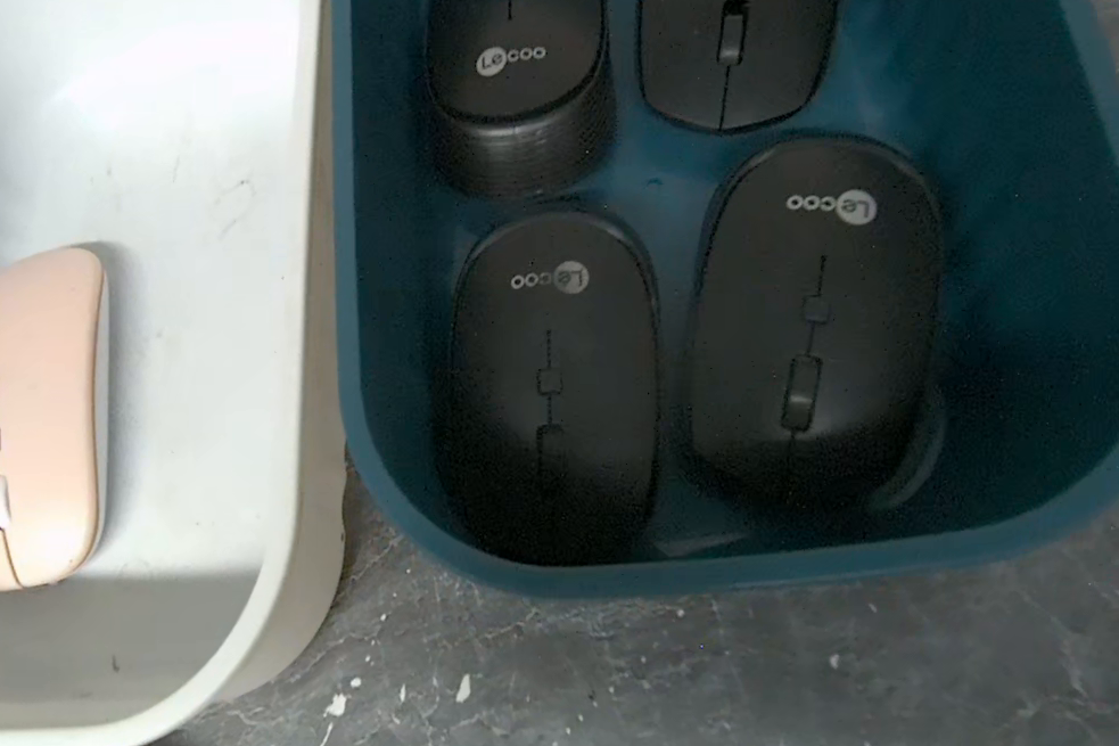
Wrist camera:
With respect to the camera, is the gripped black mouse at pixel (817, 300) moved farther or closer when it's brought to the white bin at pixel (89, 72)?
Farther.

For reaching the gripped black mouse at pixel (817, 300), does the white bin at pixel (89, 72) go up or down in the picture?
Down.

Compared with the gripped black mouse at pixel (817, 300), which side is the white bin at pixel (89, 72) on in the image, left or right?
Left.

